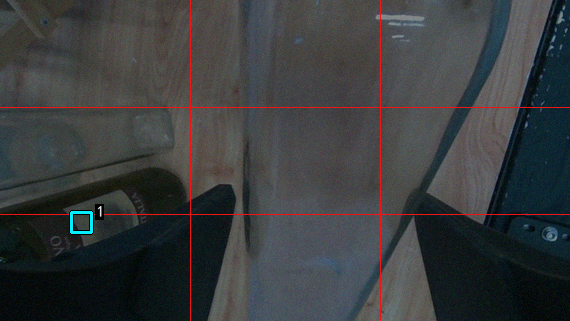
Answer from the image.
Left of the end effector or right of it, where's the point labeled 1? left
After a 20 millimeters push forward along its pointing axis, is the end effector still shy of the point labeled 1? Yes
